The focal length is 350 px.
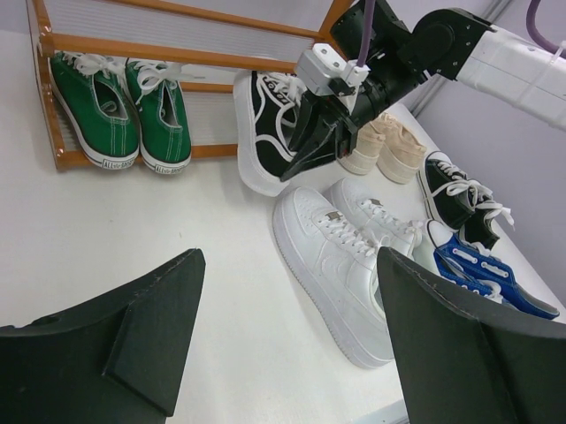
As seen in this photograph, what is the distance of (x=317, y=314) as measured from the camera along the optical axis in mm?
467

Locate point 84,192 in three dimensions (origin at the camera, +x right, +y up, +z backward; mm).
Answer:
(-260, 26, -438)

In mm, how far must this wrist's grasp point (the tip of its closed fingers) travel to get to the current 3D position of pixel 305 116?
290

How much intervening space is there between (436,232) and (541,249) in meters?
0.368

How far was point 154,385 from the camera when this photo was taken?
96mm

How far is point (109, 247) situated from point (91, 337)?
1.254ft

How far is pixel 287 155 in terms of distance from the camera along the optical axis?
444mm

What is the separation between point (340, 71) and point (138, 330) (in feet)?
1.004

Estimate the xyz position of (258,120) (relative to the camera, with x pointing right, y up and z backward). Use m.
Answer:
(-0.039, 0.125, -0.470)

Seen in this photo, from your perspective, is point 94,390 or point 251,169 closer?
point 94,390

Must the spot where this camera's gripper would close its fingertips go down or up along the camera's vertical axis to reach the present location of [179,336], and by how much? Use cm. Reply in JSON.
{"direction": "down", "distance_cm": 2.3}

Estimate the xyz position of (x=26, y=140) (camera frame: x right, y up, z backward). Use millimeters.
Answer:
(-344, 95, -451)

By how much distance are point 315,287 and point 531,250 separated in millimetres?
651

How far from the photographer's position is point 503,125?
862 mm

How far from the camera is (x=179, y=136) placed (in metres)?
0.443

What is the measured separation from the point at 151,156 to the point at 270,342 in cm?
28.4

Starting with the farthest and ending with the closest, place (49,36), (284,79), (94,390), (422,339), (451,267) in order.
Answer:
(451,267) > (284,79) > (49,36) > (422,339) > (94,390)

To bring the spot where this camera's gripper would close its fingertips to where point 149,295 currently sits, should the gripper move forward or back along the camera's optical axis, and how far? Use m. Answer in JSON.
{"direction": "back", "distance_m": 0.056}

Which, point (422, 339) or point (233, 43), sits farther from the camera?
point (233, 43)

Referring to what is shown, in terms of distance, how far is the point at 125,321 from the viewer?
0.262ft

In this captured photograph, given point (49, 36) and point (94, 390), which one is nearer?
point (94, 390)

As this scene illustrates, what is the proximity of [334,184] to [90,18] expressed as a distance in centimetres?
42.3

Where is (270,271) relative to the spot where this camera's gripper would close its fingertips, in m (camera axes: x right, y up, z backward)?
(-0.025, -0.063, -0.330)

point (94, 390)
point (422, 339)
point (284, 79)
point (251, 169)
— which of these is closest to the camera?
point (94, 390)

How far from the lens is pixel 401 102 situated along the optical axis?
1050mm

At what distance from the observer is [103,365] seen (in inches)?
2.81

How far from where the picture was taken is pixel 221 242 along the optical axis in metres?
0.476
